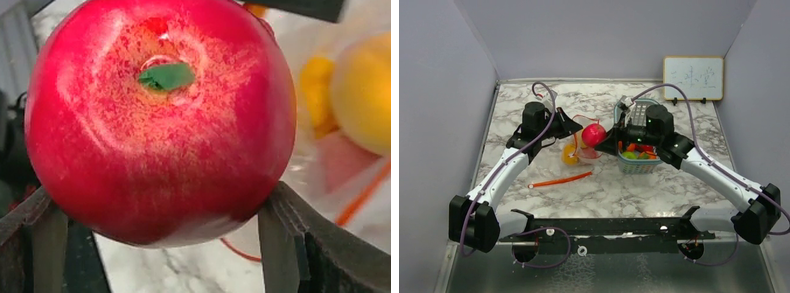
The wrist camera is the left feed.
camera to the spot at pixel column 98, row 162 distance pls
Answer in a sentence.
The spot at pixel column 98, row 162 sits 4.0 inches from the camera.

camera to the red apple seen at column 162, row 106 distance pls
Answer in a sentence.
The red apple seen at column 162, row 106 sits 4.1 inches from the camera.

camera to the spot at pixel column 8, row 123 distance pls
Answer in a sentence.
The spot at pixel column 8, row 123 sits 19.3 inches from the camera.

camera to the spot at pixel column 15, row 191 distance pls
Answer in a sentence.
The spot at pixel column 15, row 191 sits 20.9 inches from the camera.

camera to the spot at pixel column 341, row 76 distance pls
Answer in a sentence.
The spot at pixel column 341, row 76 sits 11.7 inches from the camera.

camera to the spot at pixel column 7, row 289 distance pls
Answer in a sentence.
The spot at pixel column 7, row 289 sits 3.3 inches from the camera.

